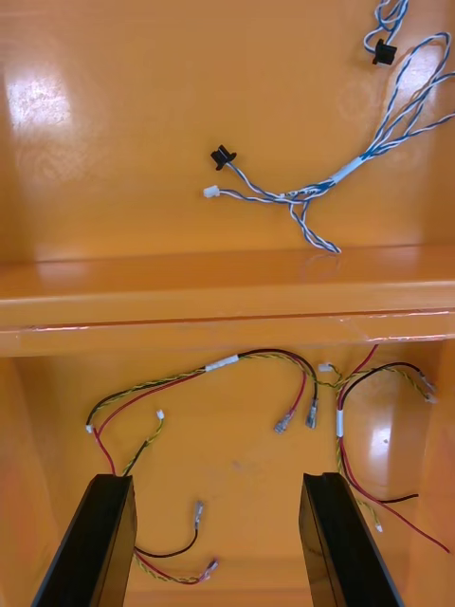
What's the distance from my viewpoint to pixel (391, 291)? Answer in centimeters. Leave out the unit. 18
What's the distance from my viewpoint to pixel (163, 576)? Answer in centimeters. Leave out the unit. 33
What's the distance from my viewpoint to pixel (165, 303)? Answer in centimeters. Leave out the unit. 18
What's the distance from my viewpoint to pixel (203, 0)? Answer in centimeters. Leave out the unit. 19
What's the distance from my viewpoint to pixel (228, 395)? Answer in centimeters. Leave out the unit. 27
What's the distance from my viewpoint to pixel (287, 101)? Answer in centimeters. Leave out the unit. 21
